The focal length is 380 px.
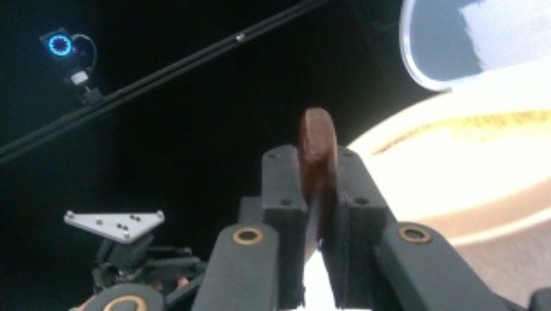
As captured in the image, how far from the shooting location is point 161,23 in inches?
46.64

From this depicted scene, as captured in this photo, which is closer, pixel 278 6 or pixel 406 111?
pixel 406 111

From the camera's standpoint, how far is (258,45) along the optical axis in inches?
52.37

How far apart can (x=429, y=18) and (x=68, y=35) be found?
1.053m

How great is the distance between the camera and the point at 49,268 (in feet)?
3.472

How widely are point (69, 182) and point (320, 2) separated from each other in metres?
1.071

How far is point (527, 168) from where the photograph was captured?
0.183 meters

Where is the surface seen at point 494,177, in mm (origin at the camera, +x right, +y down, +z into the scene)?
(111, 11, 189)

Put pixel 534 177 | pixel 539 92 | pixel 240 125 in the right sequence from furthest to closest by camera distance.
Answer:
pixel 240 125 > pixel 539 92 > pixel 534 177

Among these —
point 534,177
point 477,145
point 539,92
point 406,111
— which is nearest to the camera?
point 534,177

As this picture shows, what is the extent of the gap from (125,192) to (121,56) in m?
0.414

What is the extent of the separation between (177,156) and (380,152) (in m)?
0.971

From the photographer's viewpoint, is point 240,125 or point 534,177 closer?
point 534,177

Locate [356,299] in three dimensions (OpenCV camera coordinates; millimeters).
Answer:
(18, 31, 81)

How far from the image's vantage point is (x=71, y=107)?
3.530 feet

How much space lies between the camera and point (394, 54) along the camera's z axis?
1.488 metres

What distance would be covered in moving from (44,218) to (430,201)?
44.63 inches

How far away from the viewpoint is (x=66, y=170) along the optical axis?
107.1cm

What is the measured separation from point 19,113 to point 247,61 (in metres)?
0.706

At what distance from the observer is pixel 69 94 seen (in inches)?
42.19

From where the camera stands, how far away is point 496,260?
19.7 cm

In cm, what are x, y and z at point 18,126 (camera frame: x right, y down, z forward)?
(-70.5, -7.8, 101.8)

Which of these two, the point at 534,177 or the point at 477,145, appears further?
the point at 477,145
